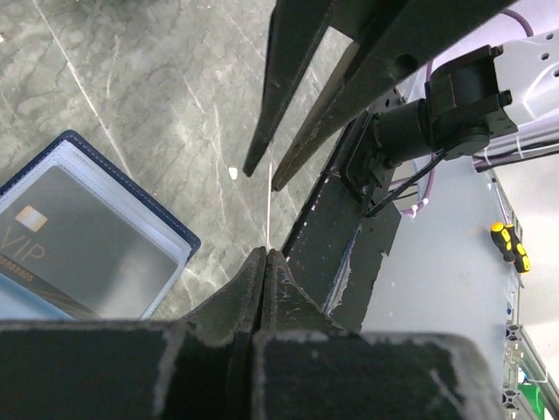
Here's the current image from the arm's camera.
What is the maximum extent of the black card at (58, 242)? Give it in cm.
8.4 centimeters
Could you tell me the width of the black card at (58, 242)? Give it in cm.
5.3 centimeters
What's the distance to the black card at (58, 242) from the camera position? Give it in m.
0.185 meters
